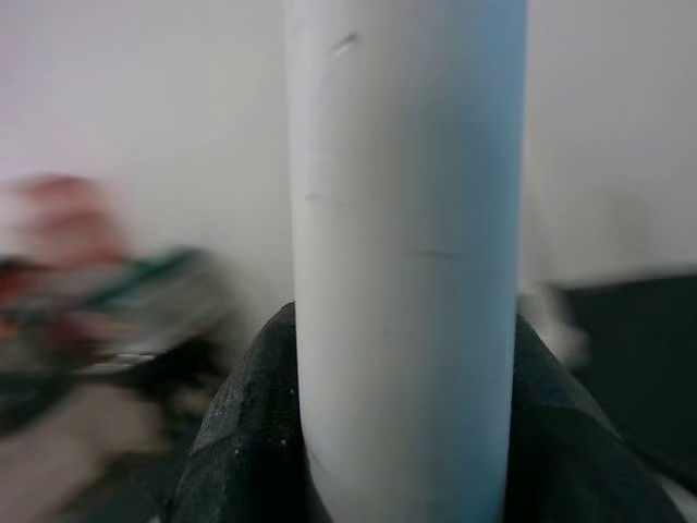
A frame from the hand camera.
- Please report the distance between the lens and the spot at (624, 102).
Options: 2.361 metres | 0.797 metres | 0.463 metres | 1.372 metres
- 0.797 metres
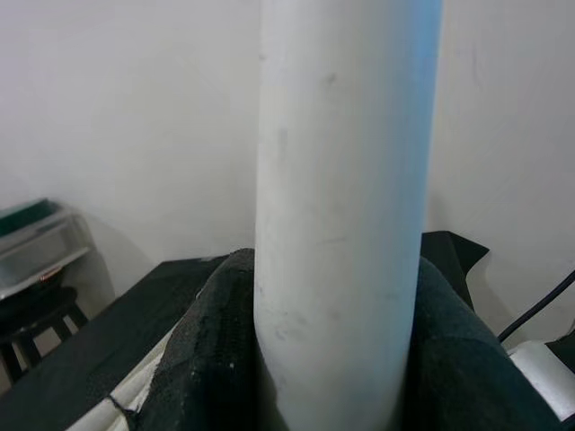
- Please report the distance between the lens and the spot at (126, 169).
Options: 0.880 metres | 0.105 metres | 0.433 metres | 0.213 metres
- 0.880 metres
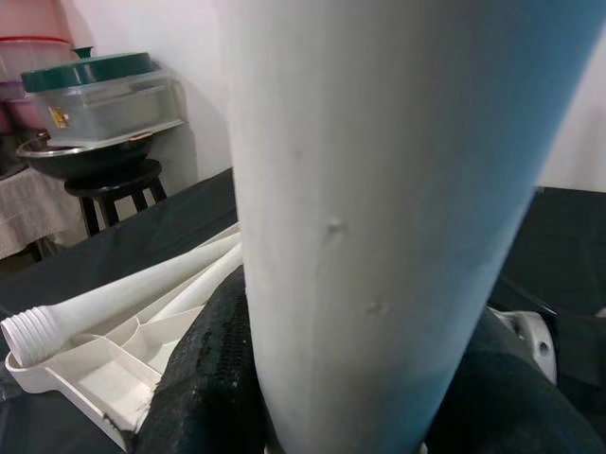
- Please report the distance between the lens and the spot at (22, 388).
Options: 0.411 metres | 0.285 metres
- 0.411 metres
